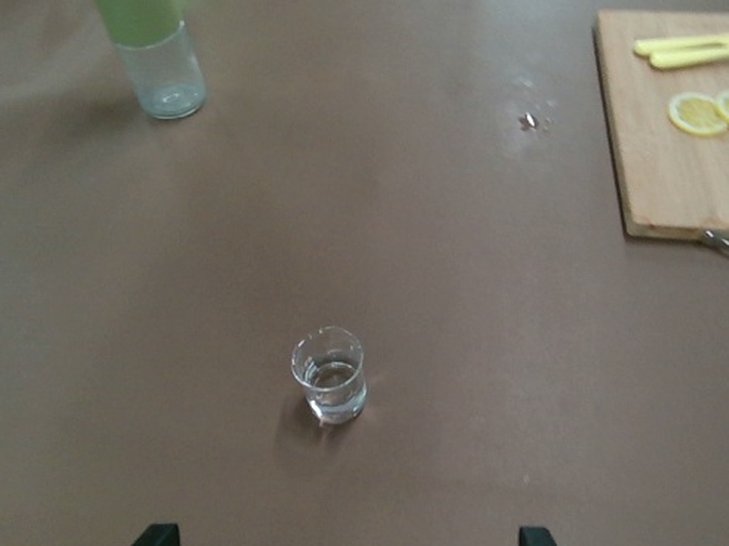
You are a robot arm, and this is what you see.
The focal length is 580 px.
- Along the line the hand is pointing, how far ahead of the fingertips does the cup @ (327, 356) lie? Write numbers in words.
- twenty-nine centimetres
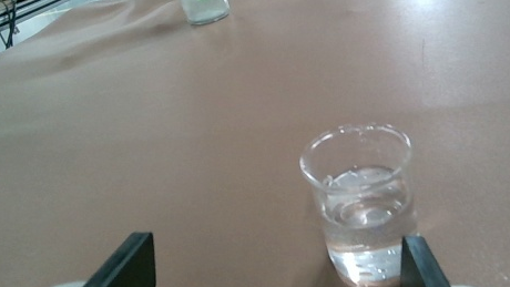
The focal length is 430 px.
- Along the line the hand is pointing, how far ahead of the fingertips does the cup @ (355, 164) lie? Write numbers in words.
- ten centimetres
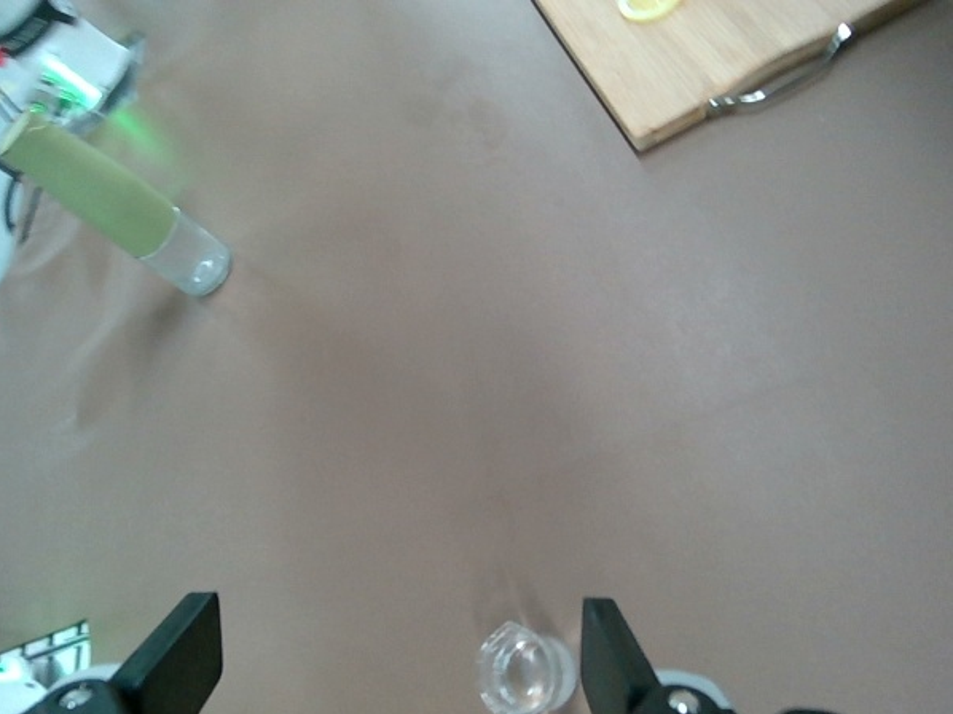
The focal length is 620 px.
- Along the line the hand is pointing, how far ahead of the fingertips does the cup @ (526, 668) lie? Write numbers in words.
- twenty centimetres
